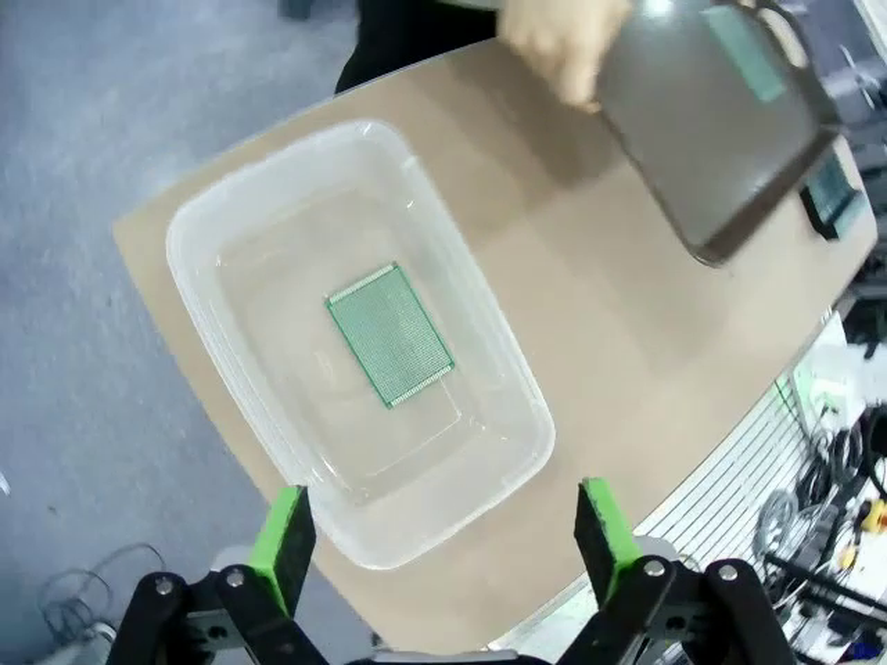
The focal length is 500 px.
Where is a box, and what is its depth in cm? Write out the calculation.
Position in the image: (534, 417)
Edges: (241, 411), (484, 279)
Size in the image = sqrt((484 - 241)^2 + (411 - 279)^2) = 277 px
Actual size ≈ 21.2 cm
Depth = focal length * actual size / size in the image = 500 * 21.2 / 277 = 38.3 cm
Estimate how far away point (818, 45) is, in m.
2.111
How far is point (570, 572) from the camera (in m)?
0.535
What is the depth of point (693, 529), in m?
0.759
